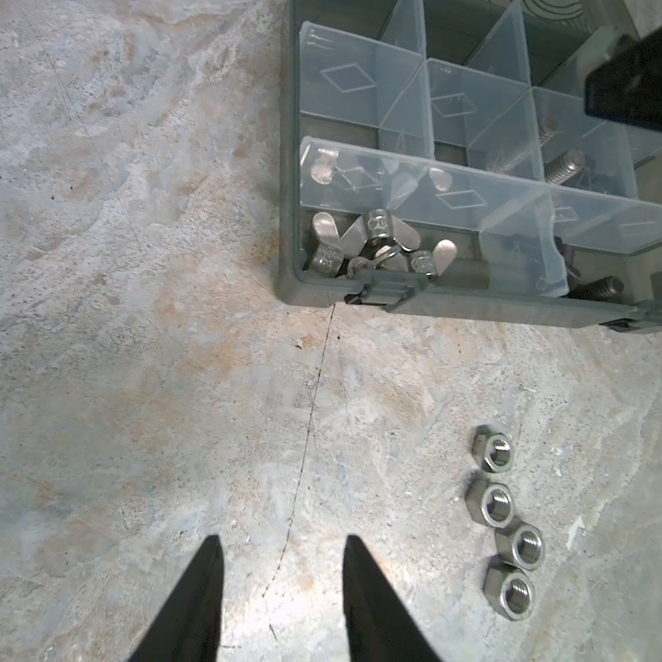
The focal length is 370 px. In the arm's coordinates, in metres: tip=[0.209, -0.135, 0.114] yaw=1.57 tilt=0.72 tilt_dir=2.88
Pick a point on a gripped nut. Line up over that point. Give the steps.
Gripped nut: at (519, 541)
Where the gripper would land: (233, 489)
Error right in the picture ~ 0.174 m
Error up in the picture ~ -0.034 m
Picture right, in the arm's axes = (cos(yaw), sin(yaw)) = (cos(1.57), sin(1.57)) = (0.001, 1.000)
Picture up, in the arm's axes = (-sin(yaw), cos(yaw)) = (-1.000, 0.001)
Move = error right * picture right + error up * picture up = 0.174 * (0.001, 1.000) + (-0.034) * (-1.000, 0.001) = (0.034, 0.174) m
Target = tip + move = (0.209, -0.135) + (0.034, 0.174) = (0.243, 0.039) m
Distance to move = sqrt(0.034**2 + 0.174**2) = 0.177 m
Already lined up (within 0.02 m)? 0.177 >= 0.02, so no
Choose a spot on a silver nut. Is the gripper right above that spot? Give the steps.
Silver nut: at (508, 587)
Where the gripper would land: (233, 489)
Error right in the picture ~ 0.163 m
Error up in the picture ~ -0.056 m
Picture right, in the arm's axes = (cos(yaw), sin(yaw)) = (cos(1.57), sin(1.57)) = (0.001, 1.000)
Picture up, in the arm's axes = (-sin(yaw), cos(yaw)) = (-1.000, 0.001)
Move = error right * picture right + error up * picture up = 0.163 * (0.001, 1.000) + (-0.056) * (-1.000, 0.001) = (0.056, 0.163) m
Target = tip + move = (0.209, -0.135) + (0.056, 0.163) = (0.265, 0.028) m
Distance to move = sqrt(0.056**2 + 0.163**2) = 0.172 m
Lined up (within 0.02 m)? 0.172 >= 0.02, so no
